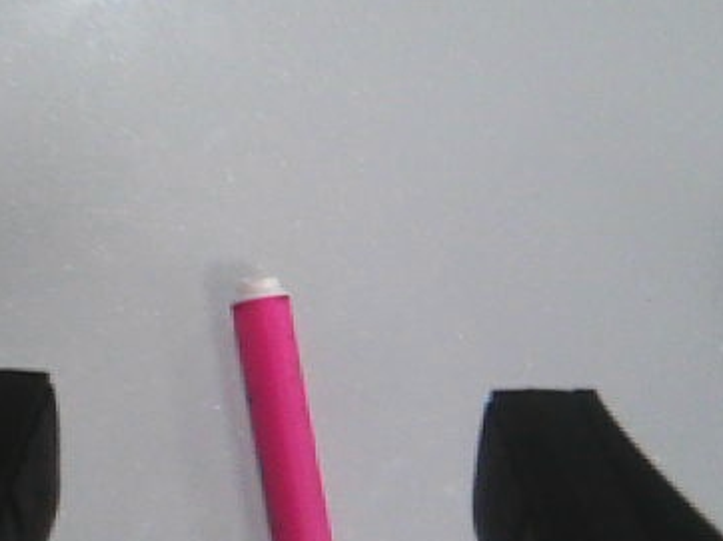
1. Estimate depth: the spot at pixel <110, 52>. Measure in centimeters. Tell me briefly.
I'd say 27.0 cm.
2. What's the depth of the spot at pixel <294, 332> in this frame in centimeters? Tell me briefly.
27.0 cm from the camera.
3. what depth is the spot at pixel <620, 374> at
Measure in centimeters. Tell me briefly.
28.6 cm or so.
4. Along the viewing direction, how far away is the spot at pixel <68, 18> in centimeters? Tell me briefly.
26.8 cm.
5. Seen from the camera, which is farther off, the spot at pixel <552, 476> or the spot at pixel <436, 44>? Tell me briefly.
The more distant is the spot at pixel <436, 44>.
